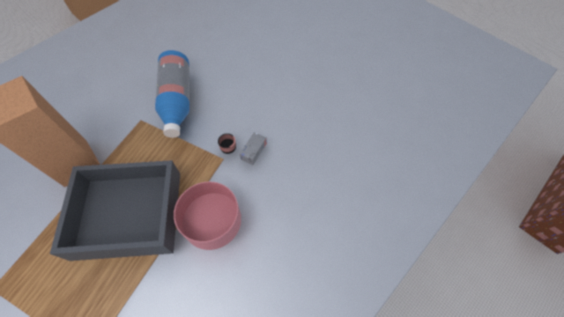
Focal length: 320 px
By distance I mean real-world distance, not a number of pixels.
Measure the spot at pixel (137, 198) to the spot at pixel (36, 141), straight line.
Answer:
about 177 millimeters
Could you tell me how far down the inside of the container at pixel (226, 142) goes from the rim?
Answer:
about 19 millimeters
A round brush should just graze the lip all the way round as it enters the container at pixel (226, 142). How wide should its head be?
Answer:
about 30 millimeters
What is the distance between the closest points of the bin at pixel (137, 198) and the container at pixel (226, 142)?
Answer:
about 89 millimeters
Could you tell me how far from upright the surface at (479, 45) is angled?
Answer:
about 90°
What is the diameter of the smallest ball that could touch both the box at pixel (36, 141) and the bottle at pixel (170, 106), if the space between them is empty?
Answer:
about 133 millimeters
